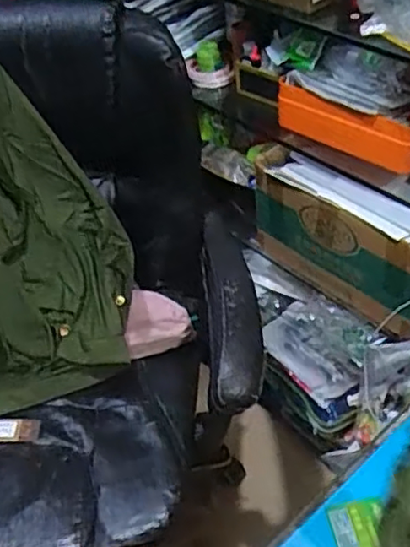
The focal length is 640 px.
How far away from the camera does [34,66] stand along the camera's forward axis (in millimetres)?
1106

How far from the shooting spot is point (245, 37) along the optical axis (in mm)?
1300

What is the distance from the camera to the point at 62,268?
3.872 ft

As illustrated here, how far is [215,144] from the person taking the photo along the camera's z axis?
1.620 meters

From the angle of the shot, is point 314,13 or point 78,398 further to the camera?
point 78,398

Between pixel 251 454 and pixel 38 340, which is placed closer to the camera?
pixel 38 340

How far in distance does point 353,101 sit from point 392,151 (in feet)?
0.374

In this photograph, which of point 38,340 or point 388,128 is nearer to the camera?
point 388,128

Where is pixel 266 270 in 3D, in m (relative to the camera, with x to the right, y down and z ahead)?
(0.150, -0.008, 1.551)

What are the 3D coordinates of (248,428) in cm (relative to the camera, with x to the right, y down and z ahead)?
(11.2, 39.1, 163.7)

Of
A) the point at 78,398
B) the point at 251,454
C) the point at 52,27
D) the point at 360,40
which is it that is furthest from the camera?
the point at 251,454

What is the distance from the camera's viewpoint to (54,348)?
3.901 ft

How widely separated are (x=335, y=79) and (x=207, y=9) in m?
0.356

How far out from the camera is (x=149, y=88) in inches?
41.28

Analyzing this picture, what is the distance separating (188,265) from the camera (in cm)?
125.1

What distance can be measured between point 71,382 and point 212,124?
77.0 centimetres

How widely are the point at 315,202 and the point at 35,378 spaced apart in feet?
2.002

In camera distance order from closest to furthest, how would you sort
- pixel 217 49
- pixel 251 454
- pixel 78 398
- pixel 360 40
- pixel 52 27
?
pixel 360 40 < pixel 52 27 < pixel 78 398 < pixel 217 49 < pixel 251 454

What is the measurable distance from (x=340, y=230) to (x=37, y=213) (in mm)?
553

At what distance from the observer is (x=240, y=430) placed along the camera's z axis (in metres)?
1.638

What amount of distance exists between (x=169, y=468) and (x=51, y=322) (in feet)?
1.110

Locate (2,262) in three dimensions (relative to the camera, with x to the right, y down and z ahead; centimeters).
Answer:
(-36.6, -2.0, 117.9)

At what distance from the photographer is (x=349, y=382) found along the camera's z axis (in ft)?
4.431
